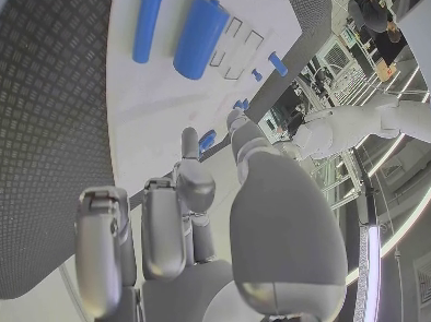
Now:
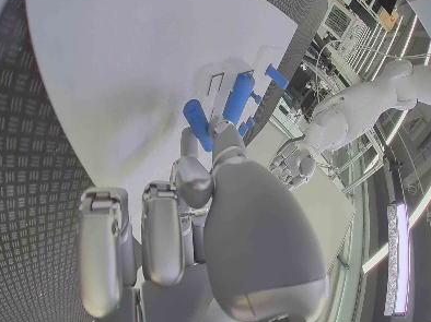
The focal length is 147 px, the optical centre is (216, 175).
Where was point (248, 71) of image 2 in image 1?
[260, 36]
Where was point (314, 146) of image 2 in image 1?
[300, 147]
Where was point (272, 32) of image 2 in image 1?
[282, 21]
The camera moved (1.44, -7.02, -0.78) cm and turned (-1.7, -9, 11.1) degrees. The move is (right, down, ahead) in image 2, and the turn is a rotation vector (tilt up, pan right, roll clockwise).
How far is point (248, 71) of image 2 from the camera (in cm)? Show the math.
Match in image 1: (260, 36)
Lens distortion: too large to triangulate
Depth by eye ≈ 15.7 cm
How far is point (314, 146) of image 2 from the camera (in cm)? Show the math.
Match in image 1: (300, 147)
Lens distortion: too large to triangulate
Depth by eye ≈ 35.8 cm
